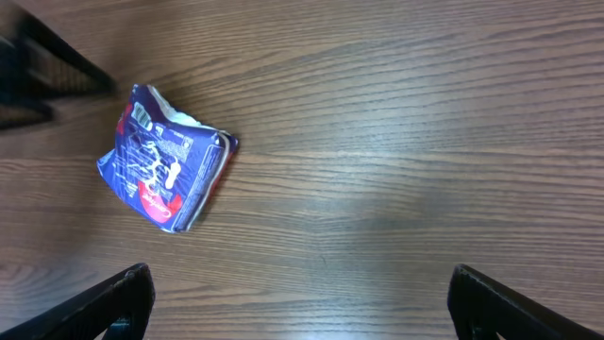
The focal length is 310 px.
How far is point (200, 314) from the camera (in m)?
0.385
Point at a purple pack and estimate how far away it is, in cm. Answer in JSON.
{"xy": [162, 166], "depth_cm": 33.2}
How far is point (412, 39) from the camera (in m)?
0.326
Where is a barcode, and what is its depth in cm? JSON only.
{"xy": [142, 116], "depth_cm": 33.6}
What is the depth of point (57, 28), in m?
0.449
